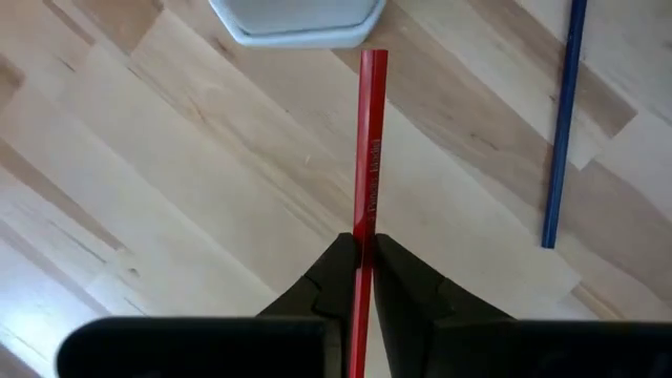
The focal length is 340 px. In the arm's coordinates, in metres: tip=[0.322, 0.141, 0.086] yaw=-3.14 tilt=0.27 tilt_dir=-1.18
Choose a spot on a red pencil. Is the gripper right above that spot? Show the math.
Red pencil: at (366, 179)
Spot straight below the gripper: (372, 207)
Offset right in the image ≈ -0.001 m
Offset up in the image ≈ 0.024 m
Image right, in the arm's axes = (cos(yaw), sin(yaw)) = (cos(-3.14), sin(-3.14)) = (-1.000, -0.002)
Image up, in the arm's axes = (-sin(yaw), cos(yaw)) = (0.002, -1.000)
Move = offset right × image right + offset up × image up = -0.001 × (-1.000, -0.002) + 0.024 × (0.002, -1.000) = (0.001, -0.024) m
Target = tip + move = (0.322, 0.141) + (0.001, -0.024) = (0.323, 0.117) m
Distance to move = √(0.001² + (-0.024)²) = 0.024 m
Lined up (within 0.02 m)? 0.024 ≥ 0.02, so no
